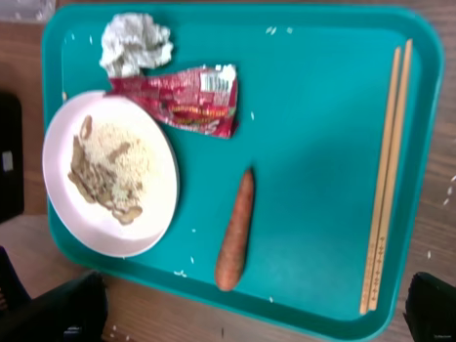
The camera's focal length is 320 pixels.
The gripper's remaining advance to be level with the pale plate at (116, 240) is 23.9cm.
The side of the gripper that the carrot at (231, 258) is on is the left.
The left/right displacement of the pale plate at (116, 240) relative to the tool tip is 17.0cm left.
The along-axis distance from the fingertips to the carrot at (231, 258) works out to 17.9cm.
